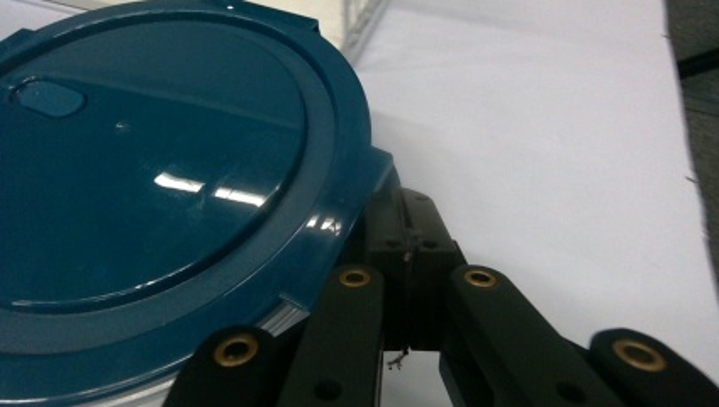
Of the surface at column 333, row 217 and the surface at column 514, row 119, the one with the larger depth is the surface at column 514, row 119.
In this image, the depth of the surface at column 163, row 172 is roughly 0.098 m.
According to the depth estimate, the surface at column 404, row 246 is 0.076 m from the camera.
